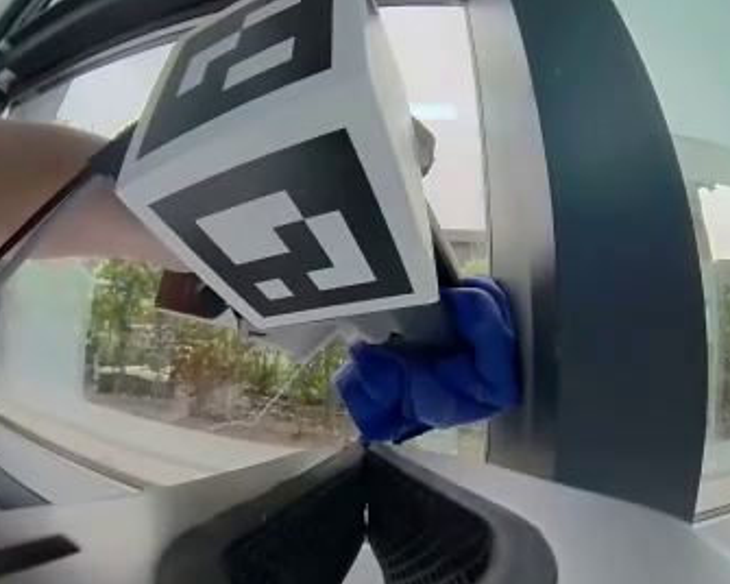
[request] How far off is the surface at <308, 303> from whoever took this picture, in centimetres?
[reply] around 8.8 centimetres
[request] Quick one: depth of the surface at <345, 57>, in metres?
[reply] around 0.045 metres
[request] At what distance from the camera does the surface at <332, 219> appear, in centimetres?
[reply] around 6.5 centimetres
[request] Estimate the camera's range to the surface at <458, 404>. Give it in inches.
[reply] around 6.0 inches
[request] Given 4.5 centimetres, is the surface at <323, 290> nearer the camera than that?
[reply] no
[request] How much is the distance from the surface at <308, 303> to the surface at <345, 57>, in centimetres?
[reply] around 6.0 centimetres
